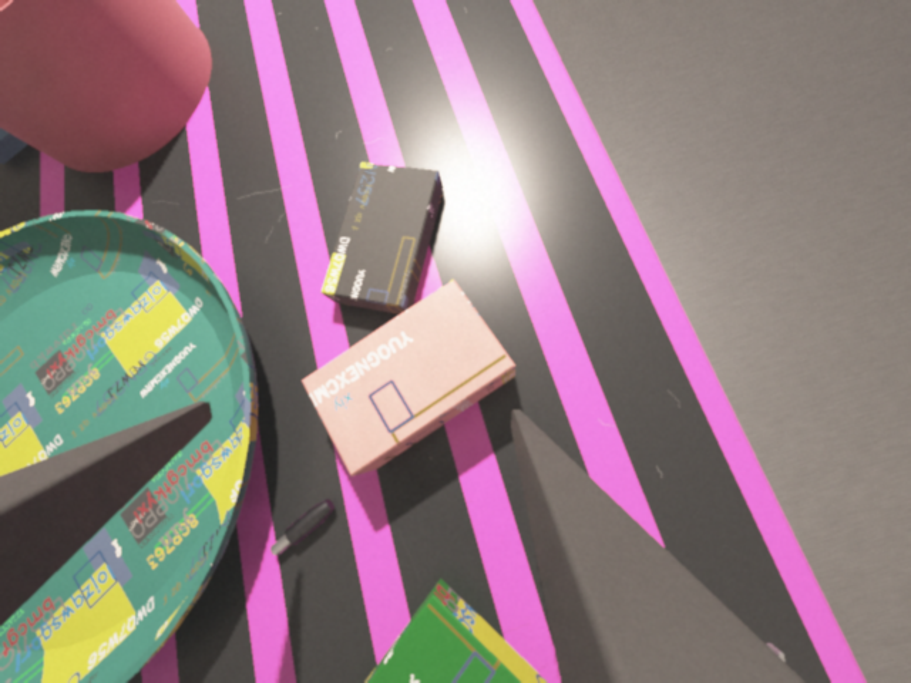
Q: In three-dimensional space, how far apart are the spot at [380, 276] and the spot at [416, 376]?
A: 5.9 centimetres.
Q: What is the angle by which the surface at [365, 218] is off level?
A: 0°.
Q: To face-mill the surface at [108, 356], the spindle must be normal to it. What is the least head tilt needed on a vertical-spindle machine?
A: 0°.
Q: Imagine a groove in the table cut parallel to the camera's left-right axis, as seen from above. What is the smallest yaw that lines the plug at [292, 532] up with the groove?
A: 39°.
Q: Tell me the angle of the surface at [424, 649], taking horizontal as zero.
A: 0°.
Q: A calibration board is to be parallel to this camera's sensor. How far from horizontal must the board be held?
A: 16°.
